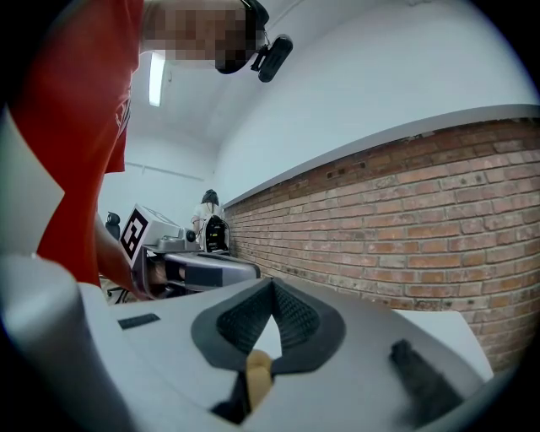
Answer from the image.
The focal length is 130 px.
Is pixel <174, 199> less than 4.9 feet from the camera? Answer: no
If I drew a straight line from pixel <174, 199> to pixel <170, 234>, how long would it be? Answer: 8.9 feet
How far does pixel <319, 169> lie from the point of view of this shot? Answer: 2.6 feet
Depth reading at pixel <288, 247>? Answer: 3.0 feet
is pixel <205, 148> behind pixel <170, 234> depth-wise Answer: yes
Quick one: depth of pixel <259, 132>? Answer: 4.2 feet
